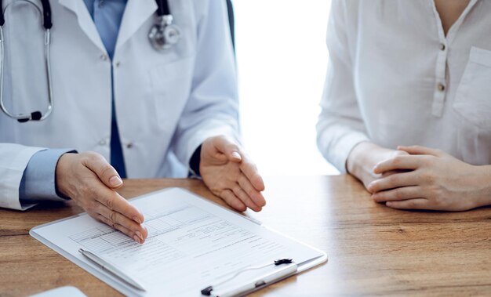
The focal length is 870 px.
Question: What would the lab coat pocket seen at (x=171, y=90) measure tip to tip? Round it. Spell it out.
Answer: Fifteen centimetres

Question: gripper aperture needed for the ballpoint pen seen at (x=111, y=269)? Round it. Spell it out.
Answer: One centimetre

Question: What's the camera's distance to the lab coat pocket seen at (x=171, y=90)? Round it. Spell it out.
Answer: One hundred ninety-one centimetres

